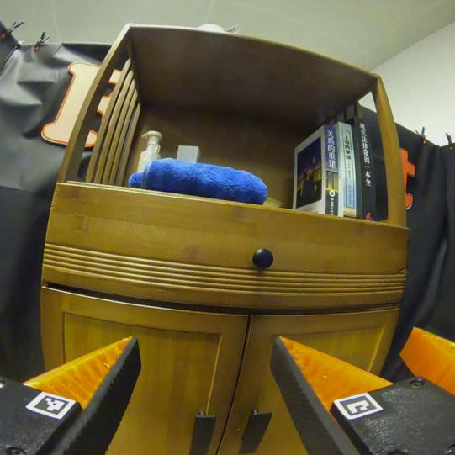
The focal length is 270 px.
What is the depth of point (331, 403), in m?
0.069
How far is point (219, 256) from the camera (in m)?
0.310
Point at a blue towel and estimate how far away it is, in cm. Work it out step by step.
Location: (198, 179)
Opposite edges: (143, 171), (267, 189)
Apparent span = sqrt((267 - 143)**2 + (189 - 171)**2) = 125 px
True span ~ 17.2 cm
Depth = focal length * true span / apparent span = 270 * 17.2 / 125 = 37.2 cm
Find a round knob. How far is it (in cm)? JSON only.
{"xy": [262, 257], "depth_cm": 30.8}
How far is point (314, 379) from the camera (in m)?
0.090
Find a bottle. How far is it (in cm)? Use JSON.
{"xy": [150, 154], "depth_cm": 58.0}
